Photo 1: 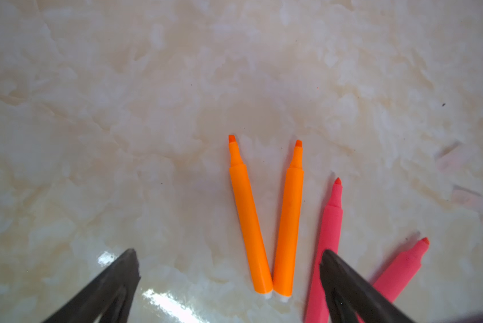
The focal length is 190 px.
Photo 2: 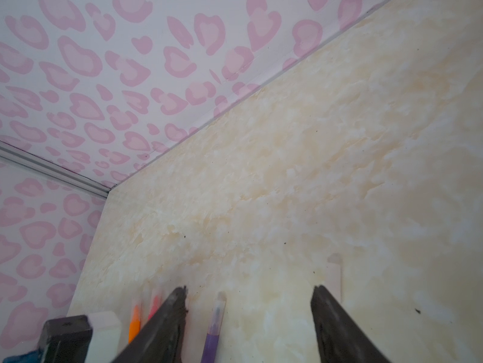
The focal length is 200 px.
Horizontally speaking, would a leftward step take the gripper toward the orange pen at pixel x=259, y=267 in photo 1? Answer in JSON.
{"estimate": false}
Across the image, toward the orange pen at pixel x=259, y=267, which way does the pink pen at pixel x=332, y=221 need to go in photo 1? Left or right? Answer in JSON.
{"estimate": "left"}
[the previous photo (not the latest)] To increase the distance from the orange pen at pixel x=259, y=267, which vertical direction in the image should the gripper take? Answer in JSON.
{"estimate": "up"}
